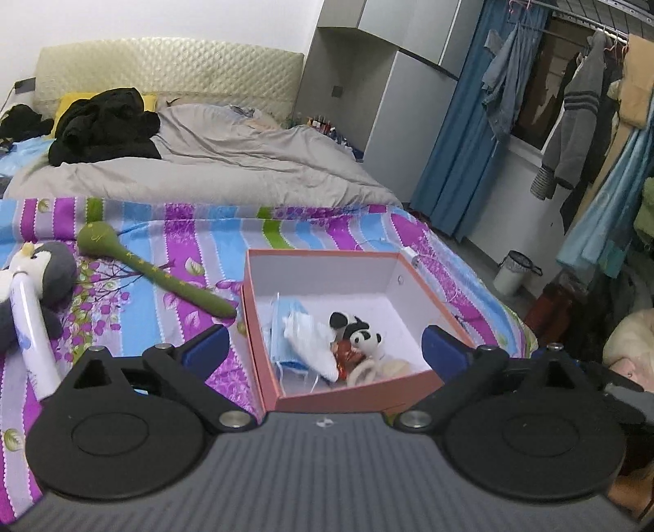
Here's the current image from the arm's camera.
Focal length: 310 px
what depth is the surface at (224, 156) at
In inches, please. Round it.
40
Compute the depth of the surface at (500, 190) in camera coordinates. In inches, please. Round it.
84
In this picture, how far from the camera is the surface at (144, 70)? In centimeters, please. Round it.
135
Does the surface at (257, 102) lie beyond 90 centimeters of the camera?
yes
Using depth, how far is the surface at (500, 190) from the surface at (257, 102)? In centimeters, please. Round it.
194
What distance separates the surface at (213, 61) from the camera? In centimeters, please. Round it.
154
